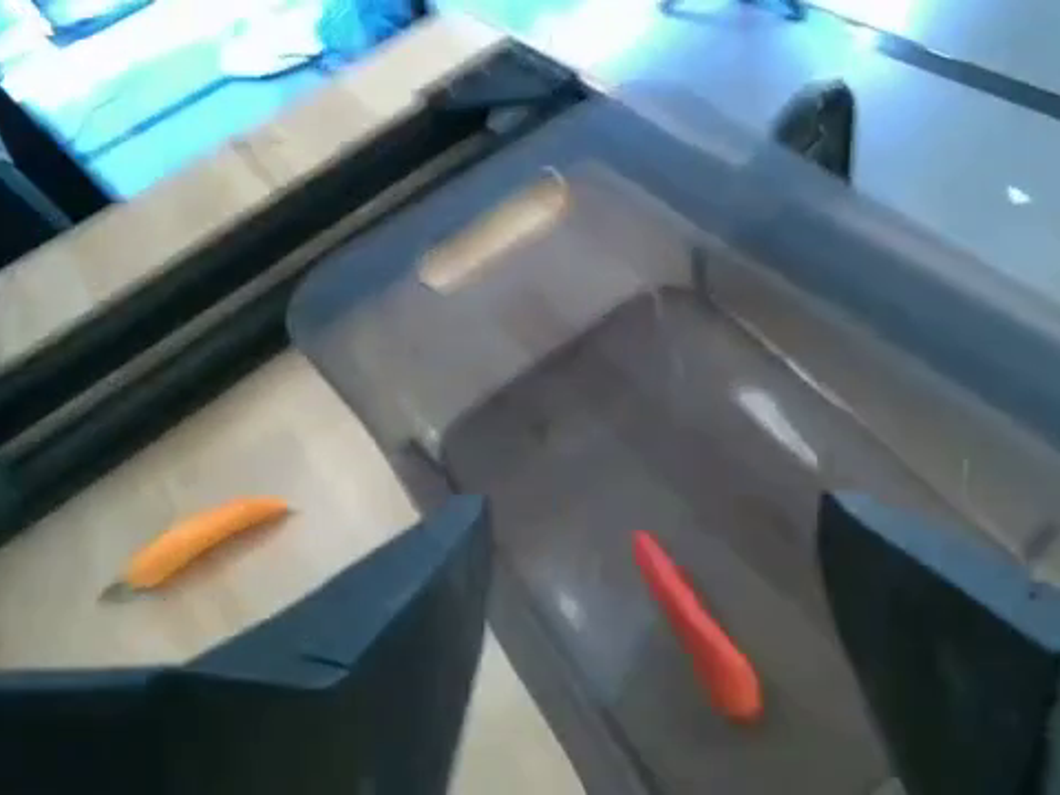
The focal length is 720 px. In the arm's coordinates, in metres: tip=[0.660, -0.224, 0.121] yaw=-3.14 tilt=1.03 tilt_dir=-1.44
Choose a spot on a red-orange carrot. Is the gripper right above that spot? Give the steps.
Red-orange carrot: at (692, 630)
Where the gripper would land: (726, 711)
Gap right in the image ≈ -0.008 m
Gap up in the image ≈ 0.022 m
Image right, in the arm's axes = (cos(yaw), sin(yaw)) = (cos(-3.14), sin(-3.14)) = (-1.000, -0.002)
Image up, in the arm's axes = (-sin(yaw), cos(yaw)) = (0.002, -1.000)
Move = gap right * image right + gap up * image up = -0.008 * (-1.000, -0.002) + 0.022 * (0.002, -1.000) = (0.008, -0.022) m
New position = tip + move = (0.660, -0.224) + (0.008, -0.022) = (0.668, -0.246) m
Distance to move = sqrt(0.008^2 + (-0.022)^2) = 0.023 m
Lined up (within 0.02 m)? 0.023 >= 0.02, so no
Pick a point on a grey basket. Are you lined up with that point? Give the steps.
Grey basket: at (566, 442)
Where the gripper would land: (726, 711)
Gap right in the image ≈ -0.048 m
Gap up in the image ≈ 0.094 m
Image right, in the arm's axes = (cos(yaw), sin(yaw)) = (cos(-3.14), sin(-3.14)) = (-1.000, -0.002)
Image up, in the arm's axes = (-sin(yaw), cos(yaw)) = (0.002, -1.000)
Move = gap right * image right + gap up * image up = -0.048 * (-1.000, -0.002) + 0.094 * (0.002, -1.000) = (0.048, -0.094) m
New position = tip + move = (0.660, -0.224) + (0.048, -0.094) = (0.708, -0.318) m
Distance to move = sqrt(0.048^2 + (-0.094)^2) = 0.106 m
Lined up (within 0.02 m)? 0.106 >= 0.02, so no
